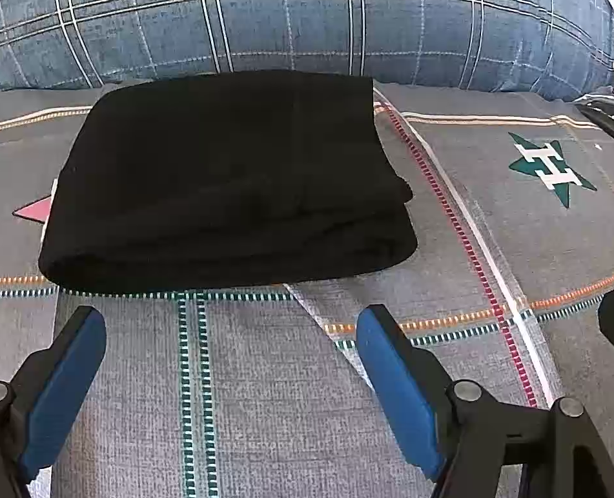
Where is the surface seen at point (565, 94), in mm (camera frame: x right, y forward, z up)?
(416, 490, 217)

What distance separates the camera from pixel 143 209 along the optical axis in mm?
179

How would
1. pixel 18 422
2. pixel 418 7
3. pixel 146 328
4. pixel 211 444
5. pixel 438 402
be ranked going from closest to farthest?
pixel 18 422
pixel 438 402
pixel 211 444
pixel 146 328
pixel 418 7

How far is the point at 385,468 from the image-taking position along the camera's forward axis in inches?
6.71

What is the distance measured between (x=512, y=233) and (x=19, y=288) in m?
0.335

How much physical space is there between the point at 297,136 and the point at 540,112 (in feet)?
1.206

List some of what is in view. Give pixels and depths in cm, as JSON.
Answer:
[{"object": "bed", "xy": [251, 428], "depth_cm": 17.5}, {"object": "black pants", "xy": [228, 183], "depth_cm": 18.6}]

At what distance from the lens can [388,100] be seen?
1.162 feet

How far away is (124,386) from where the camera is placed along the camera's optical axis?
0.176 metres

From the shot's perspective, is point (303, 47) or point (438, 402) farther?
point (303, 47)

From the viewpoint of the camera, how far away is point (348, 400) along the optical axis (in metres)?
0.189

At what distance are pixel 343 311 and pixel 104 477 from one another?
14.9cm

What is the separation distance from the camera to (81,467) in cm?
14.7

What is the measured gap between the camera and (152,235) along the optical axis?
175mm

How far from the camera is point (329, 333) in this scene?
20.7 centimetres

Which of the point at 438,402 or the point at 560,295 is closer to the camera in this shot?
the point at 438,402

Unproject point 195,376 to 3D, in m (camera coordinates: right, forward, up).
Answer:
(-0.053, 0.186, -0.065)

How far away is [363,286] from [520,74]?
43.4 centimetres
